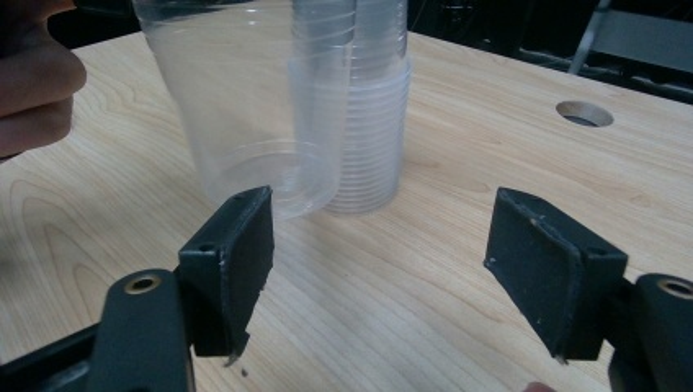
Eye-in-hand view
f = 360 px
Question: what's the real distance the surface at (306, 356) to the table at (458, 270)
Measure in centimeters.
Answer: 9.9 centimeters

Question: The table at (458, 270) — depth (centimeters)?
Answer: 20.8 centimeters

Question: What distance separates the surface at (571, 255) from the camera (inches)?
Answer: 2.7 inches

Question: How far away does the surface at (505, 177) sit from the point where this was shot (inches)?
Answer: 10.6 inches

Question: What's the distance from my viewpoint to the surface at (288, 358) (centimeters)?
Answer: 17.0 centimeters

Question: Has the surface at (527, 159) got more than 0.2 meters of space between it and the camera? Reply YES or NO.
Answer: YES

